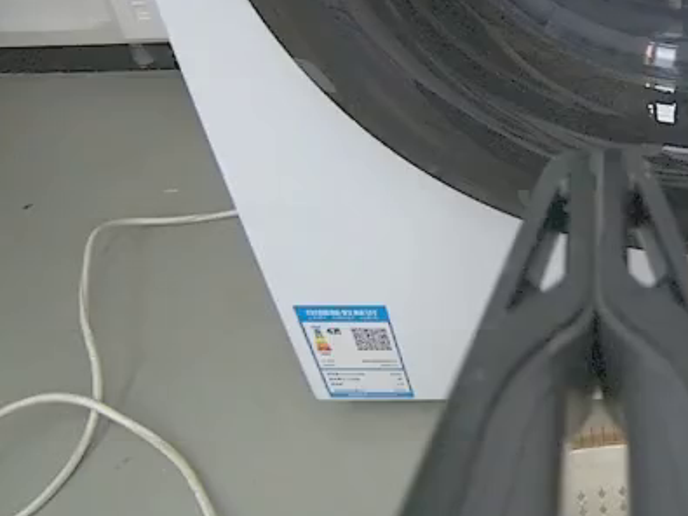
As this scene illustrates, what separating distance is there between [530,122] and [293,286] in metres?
0.240

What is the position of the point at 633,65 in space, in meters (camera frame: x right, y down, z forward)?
(0.155, -0.107, 0.444)

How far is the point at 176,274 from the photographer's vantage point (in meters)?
0.924

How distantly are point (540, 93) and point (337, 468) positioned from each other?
0.378 meters

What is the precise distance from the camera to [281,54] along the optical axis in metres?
0.499

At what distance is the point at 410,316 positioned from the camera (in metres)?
0.619

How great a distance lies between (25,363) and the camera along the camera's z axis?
88.9cm

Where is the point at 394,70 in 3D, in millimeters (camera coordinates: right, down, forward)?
(25, -97, 445)

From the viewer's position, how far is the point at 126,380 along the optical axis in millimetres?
838

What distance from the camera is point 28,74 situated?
4.325 feet

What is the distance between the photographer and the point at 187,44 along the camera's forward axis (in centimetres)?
51.1

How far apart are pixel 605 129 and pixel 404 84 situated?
0.353 ft

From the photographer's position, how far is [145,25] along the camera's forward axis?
118.3 cm

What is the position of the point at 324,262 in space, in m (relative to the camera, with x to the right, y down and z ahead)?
(-0.010, 0.002, 0.602)

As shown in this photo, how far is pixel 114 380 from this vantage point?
0.843 meters

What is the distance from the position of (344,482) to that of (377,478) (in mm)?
26

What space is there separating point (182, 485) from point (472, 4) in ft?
1.526

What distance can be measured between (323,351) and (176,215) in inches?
14.99
